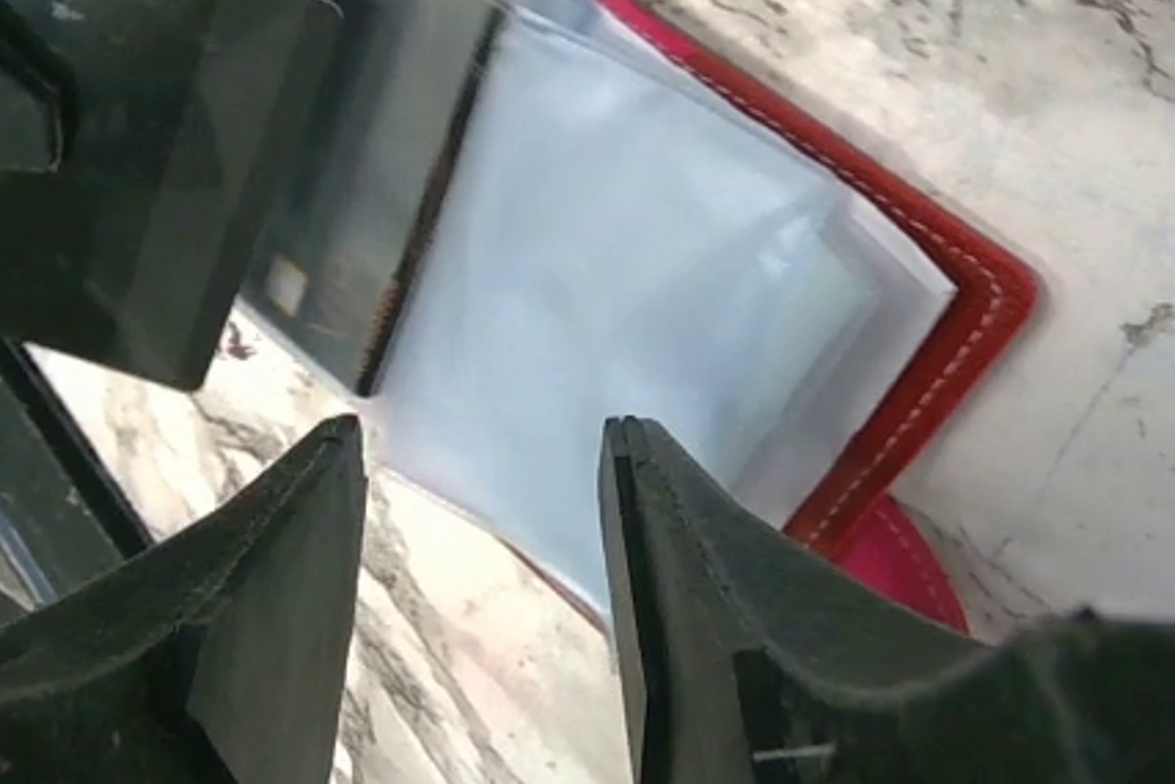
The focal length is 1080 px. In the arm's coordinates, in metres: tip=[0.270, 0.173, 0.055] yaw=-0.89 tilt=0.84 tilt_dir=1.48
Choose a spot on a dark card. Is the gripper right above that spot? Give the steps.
Dark card: at (141, 160)
Going straight down, the gripper lands at: (605, 381)
Error right in the image ≈ -0.070 m
Error up in the image ≈ 0.033 m
Image right, in the arm's axes = (cos(yaw), sin(yaw)) = (cos(-0.89), sin(-0.89)) = (0.629, -0.777)
Image up, in the arm's axes = (-sin(yaw), cos(yaw)) = (0.777, 0.629)
Move = error right × image right + error up × image up = -0.070 × (0.629, -0.777) + 0.033 × (0.777, 0.629) = (-0.018, 0.075) m
Target = tip + move = (0.270, 0.173) + (-0.018, 0.075) = (0.252, 0.248) m
Length of the move = √((-0.018)² + 0.075²) = 0.077 m
Lined up (within 0.02 m)? 0.077 ≥ 0.02, so no
